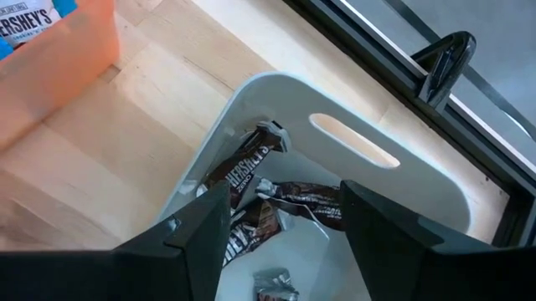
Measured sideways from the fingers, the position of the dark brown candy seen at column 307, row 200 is 1.6 cm to the right.
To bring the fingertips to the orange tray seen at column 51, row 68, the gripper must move 11.8 cm to the left, 4.6 cm up and 4.3 cm forward.
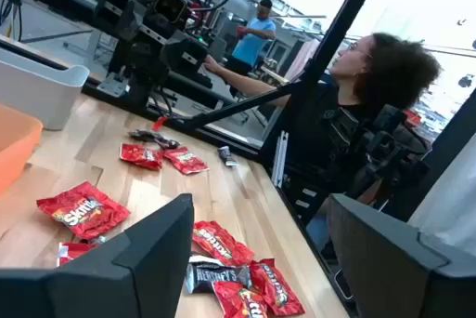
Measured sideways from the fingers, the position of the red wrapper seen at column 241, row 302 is 0.3 cm to the left.
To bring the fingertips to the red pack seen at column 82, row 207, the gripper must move 17.8 cm to the left, 11.2 cm down and 19.1 cm forward.
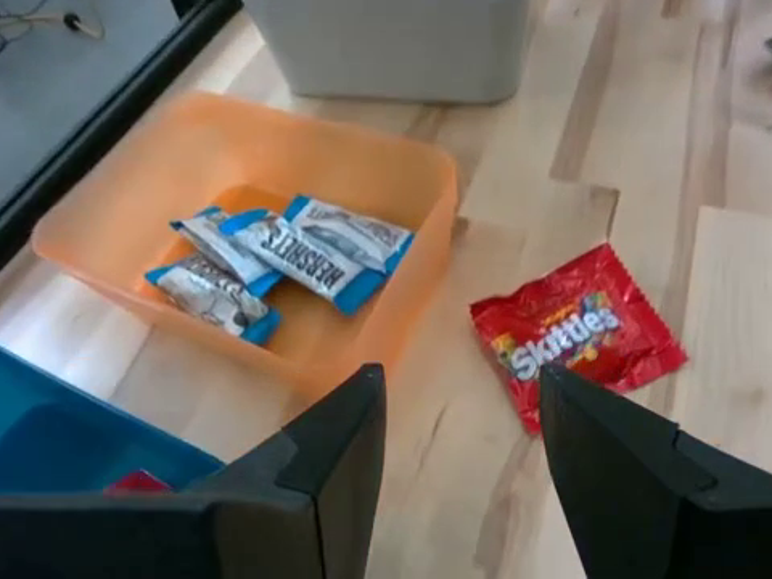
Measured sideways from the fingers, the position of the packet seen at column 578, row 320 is 6.7 cm to the right.
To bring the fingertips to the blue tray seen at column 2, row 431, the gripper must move 22.5 cm to the left, 10.3 cm down and 12.9 cm forward.
